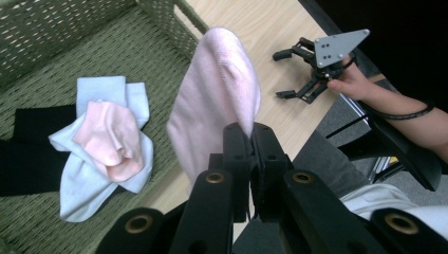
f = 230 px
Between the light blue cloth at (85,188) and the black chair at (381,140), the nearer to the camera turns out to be the light blue cloth.
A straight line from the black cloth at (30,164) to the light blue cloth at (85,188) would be eight centimetres long.
